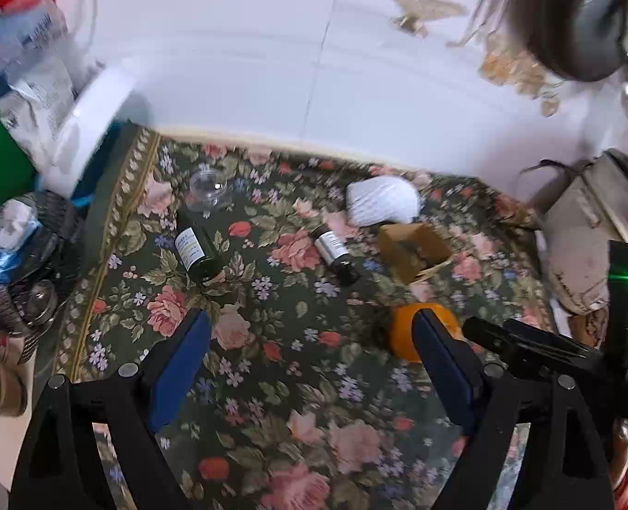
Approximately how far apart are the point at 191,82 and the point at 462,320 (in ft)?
1.61

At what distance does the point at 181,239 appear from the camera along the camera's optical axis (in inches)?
10.97

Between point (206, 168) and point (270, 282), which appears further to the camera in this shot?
point (206, 168)

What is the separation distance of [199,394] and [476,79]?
513 millimetres

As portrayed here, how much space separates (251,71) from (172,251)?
25.1 cm

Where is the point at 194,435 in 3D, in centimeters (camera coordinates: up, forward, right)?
(-16.9, 20.7, -10.8)

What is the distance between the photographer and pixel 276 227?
1.187 ft

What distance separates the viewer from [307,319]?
302 millimetres

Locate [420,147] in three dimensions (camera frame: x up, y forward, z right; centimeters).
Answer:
(16.7, 40.5, 17.0)

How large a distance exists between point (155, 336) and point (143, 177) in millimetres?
193

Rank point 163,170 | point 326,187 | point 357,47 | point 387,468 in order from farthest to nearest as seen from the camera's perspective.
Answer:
point 326,187, point 163,170, point 357,47, point 387,468

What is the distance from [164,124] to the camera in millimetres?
365

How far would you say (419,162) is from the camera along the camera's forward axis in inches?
16.89

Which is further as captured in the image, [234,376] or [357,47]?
[357,47]

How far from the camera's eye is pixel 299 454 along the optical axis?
21.9 centimetres

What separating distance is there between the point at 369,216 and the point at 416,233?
83 millimetres

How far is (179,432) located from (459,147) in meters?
0.53

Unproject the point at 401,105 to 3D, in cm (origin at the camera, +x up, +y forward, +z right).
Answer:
(20.9, 34.8, 12.4)

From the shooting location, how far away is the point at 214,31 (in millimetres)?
255

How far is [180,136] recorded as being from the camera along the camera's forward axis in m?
0.37

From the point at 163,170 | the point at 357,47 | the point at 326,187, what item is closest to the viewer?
the point at 357,47

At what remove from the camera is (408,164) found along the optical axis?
43.4cm

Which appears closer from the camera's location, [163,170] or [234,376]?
[234,376]
